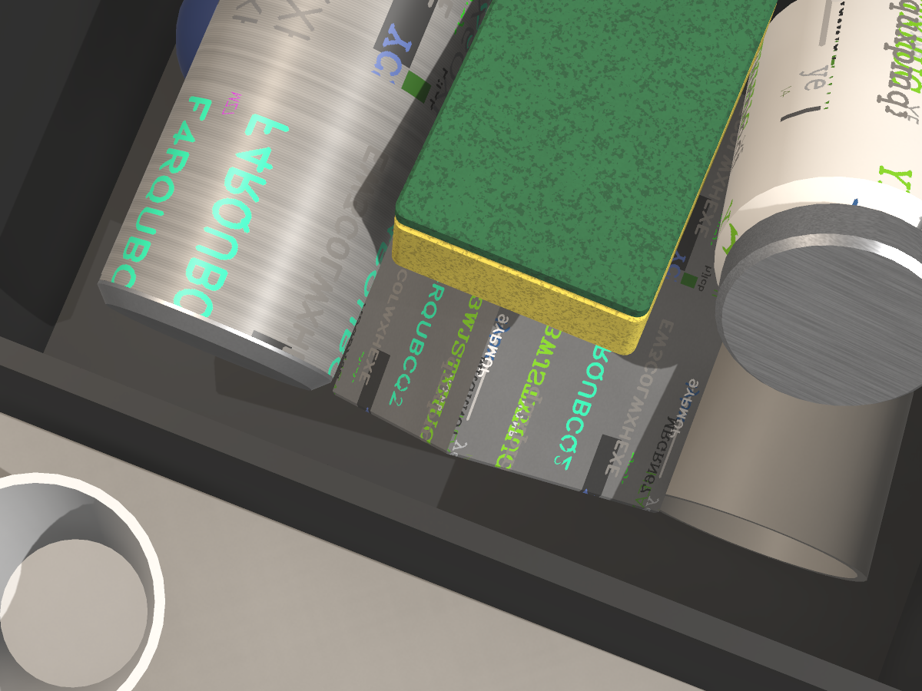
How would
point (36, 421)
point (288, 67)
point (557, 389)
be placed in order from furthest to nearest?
point (36, 421) → point (557, 389) → point (288, 67)

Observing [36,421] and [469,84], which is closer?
[469,84]

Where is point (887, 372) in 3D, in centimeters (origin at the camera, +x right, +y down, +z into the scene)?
(10.8, 0.7, 56.8)

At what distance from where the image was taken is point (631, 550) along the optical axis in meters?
0.72

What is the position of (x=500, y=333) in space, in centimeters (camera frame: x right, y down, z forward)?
(1.1, -0.3, 61.3)

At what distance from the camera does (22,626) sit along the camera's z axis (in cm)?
71.1

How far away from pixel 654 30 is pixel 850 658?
0.791ft

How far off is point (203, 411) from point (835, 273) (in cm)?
25.1

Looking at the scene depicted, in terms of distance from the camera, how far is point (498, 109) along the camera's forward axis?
560mm

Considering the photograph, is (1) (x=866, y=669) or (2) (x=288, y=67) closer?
(2) (x=288, y=67)

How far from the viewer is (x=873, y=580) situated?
717 millimetres

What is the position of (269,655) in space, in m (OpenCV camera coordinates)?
(-0.061, 0.099, 0.715)

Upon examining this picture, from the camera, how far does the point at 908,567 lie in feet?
2.35

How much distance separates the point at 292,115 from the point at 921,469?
270mm

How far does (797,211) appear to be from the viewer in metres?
0.55

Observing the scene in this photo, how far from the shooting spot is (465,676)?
71.4cm

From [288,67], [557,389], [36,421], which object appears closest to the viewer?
[288,67]

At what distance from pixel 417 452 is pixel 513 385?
10.8cm

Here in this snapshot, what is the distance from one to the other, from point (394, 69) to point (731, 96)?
86mm

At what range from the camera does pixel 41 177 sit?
64.2 centimetres

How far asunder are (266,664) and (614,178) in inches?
9.32

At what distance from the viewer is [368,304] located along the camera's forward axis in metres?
0.66

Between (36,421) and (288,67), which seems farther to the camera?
(36,421)
